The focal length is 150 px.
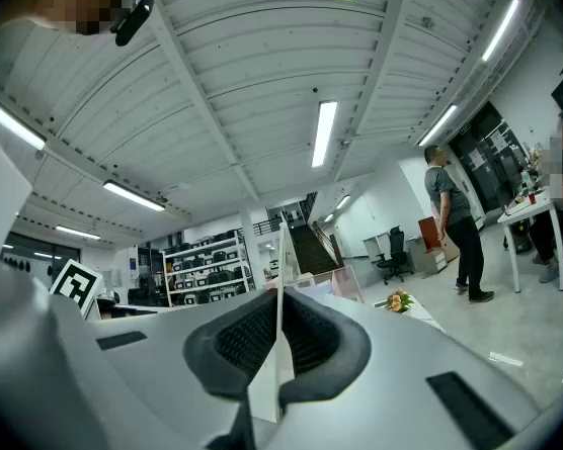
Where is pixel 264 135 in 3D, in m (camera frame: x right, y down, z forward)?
(-0.246, -1.297, 1.984)

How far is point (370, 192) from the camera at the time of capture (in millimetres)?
3935

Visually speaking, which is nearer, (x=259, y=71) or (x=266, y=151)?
(x=259, y=71)

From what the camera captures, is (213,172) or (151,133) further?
(213,172)

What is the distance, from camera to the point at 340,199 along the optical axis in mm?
5006

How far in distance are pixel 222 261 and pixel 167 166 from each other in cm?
211.7

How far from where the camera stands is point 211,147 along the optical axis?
75.90 inches

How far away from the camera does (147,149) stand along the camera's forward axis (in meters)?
1.536

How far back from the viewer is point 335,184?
11.968 feet

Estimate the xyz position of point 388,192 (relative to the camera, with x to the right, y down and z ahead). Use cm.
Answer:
(263.0, -76.0, 325.1)

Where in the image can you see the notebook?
(279, 258)

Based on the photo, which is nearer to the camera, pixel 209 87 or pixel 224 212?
pixel 209 87

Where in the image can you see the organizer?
(344, 282)

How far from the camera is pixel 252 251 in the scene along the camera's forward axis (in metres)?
3.440

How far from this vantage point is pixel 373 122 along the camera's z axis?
6.895ft

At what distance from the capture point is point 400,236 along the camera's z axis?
2713 mm

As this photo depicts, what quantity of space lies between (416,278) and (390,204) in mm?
1849

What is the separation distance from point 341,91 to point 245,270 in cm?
342.1

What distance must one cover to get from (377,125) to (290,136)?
1682 millimetres
